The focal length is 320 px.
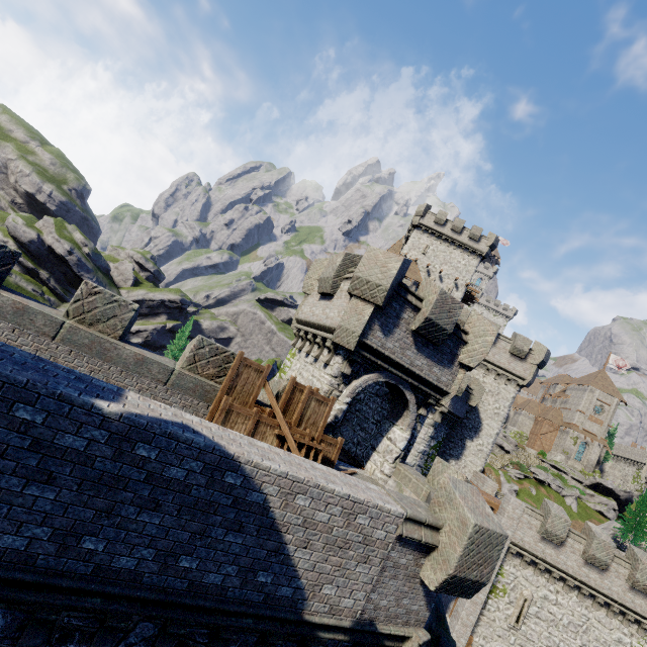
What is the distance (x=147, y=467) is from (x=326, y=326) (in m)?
8.06

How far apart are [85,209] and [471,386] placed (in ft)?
280

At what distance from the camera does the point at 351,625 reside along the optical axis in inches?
267

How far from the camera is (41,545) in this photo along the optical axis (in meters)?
4.58

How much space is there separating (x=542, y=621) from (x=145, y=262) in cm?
7412

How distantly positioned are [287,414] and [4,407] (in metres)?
6.81

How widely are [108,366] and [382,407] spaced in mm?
10496

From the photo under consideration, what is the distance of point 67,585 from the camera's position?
470 cm

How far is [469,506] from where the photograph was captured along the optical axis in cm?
760

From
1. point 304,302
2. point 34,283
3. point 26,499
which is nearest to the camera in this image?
point 26,499

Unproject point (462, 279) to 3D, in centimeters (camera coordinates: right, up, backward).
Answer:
(1881, 595, -4378)

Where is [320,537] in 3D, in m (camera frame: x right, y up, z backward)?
(-0.05, -4.20, -6.35)

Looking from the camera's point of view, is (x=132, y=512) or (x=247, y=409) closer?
(x=132, y=512)

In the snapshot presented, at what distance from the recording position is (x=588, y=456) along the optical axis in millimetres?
59500

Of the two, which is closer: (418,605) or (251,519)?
(251,519)

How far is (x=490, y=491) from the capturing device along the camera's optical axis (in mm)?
26172

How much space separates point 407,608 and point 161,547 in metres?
5.95

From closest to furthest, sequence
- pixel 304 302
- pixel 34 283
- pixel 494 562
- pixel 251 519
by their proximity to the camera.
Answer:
pixel 251 519 → pixel 494 562 → pixel 304 302 → pixel 34 283

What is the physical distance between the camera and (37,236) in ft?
156

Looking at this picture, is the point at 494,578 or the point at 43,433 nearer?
the point at 43,433

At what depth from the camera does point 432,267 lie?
4428 centimetres

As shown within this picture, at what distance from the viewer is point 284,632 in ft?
20.7

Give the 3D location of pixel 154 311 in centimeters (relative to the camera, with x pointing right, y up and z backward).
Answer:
(-3147, 216, -6012)
